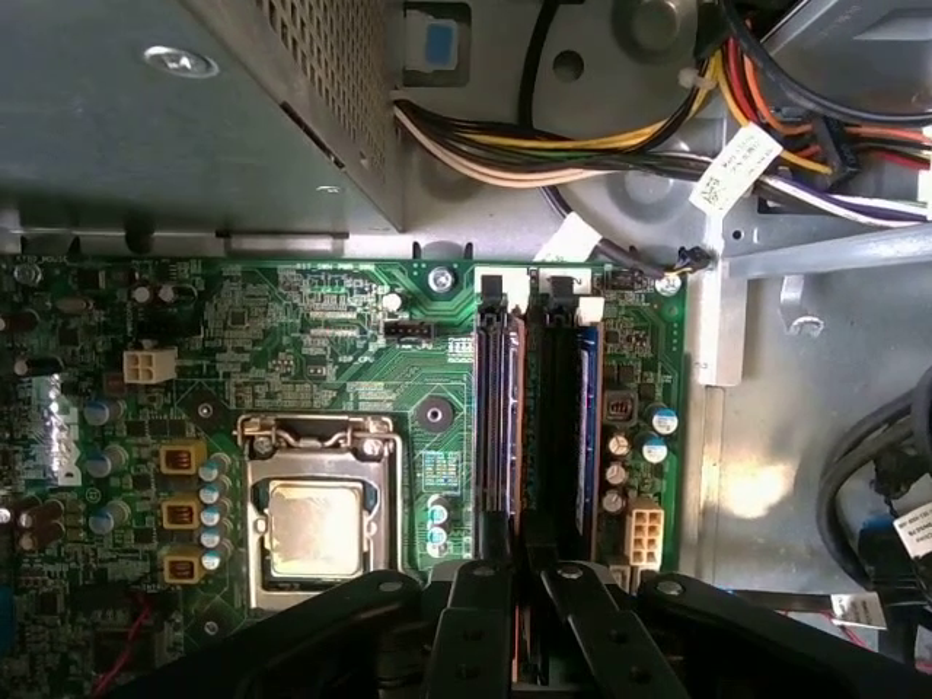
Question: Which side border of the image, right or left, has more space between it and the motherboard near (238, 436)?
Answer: right

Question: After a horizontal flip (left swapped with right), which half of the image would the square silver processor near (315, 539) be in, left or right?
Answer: right

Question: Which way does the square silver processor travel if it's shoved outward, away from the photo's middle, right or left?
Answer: left

